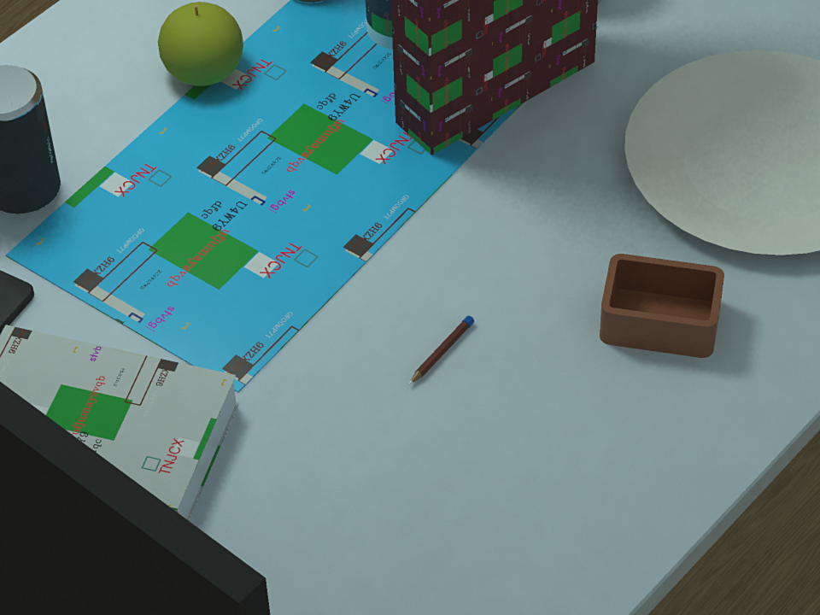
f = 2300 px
farther from viewpoint the pencil near <442, 348> vs the spot at <3, 33> ... spot at <3, 33>
the tray near <661, 305> z distance from camera (cm) ... 190
the spot at <83, 370> z distance from camera (cm) ... 183
depth of the spot at <561, 94> (cm) ... 207
the spot at <155, 613> distance to camera (cm) ... 126
true distance the spot at <11, 76> to the tray near <661, 305> (cm) ... 57
